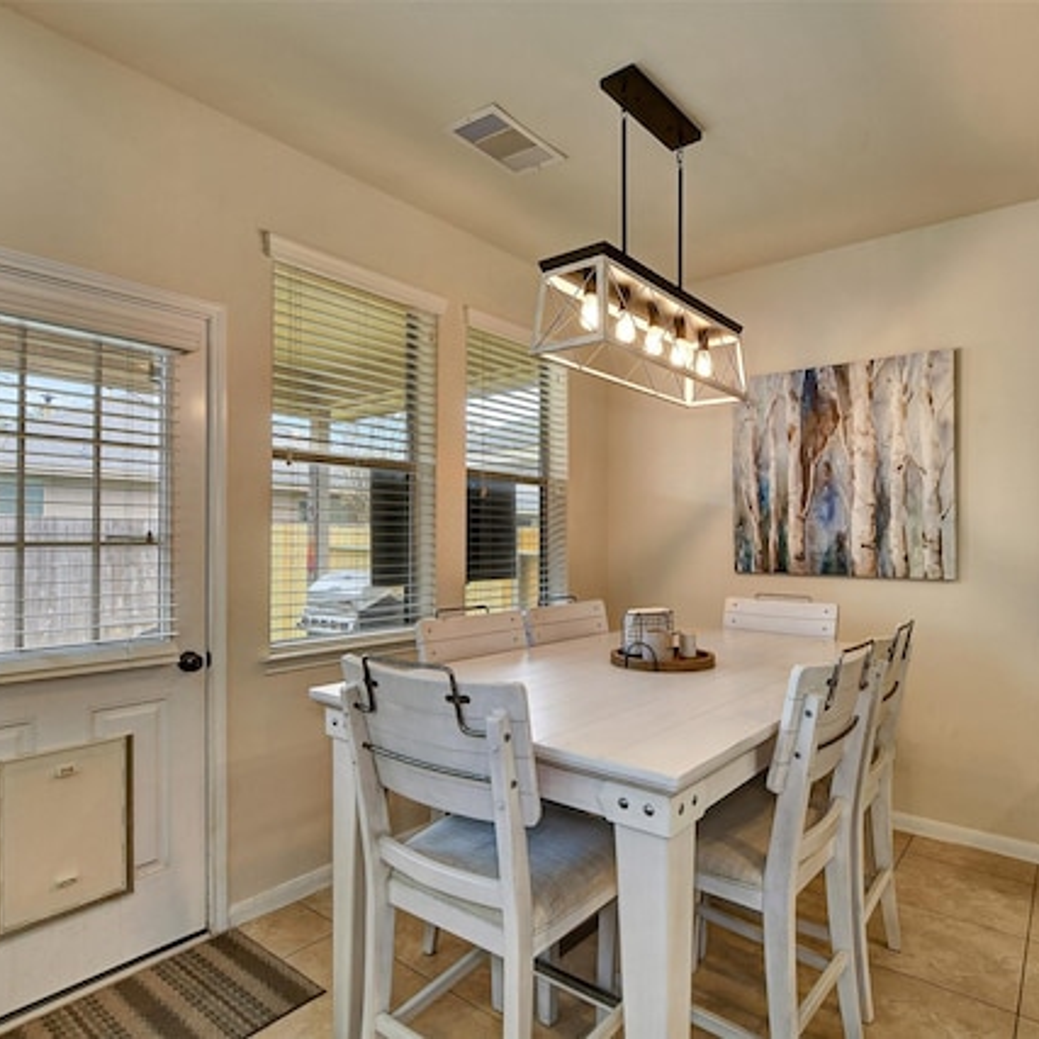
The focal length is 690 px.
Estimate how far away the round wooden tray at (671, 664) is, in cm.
221.4
